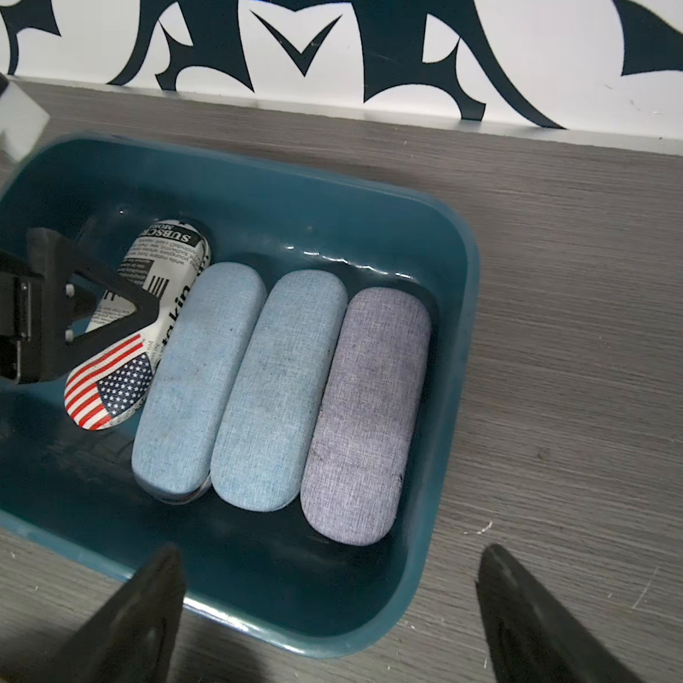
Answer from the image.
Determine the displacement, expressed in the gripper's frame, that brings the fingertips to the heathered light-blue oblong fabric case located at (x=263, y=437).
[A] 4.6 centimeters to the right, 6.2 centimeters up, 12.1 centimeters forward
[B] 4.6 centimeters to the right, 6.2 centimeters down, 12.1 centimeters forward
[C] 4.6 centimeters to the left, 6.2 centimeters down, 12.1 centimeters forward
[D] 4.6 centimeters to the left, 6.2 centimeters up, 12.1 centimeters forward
C
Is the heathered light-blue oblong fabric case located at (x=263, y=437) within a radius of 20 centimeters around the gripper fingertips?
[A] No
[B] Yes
B
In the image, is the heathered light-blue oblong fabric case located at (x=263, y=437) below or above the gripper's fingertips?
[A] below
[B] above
B
